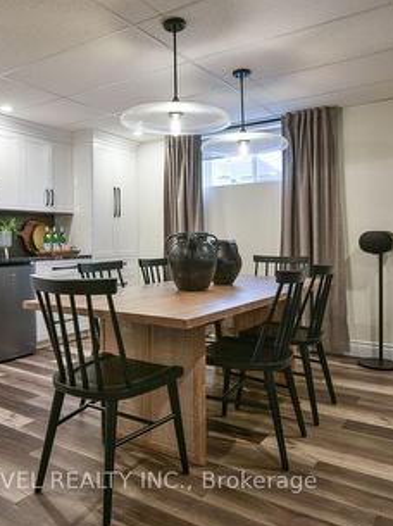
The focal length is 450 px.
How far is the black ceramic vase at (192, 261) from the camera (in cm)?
261.3
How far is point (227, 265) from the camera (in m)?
2.971
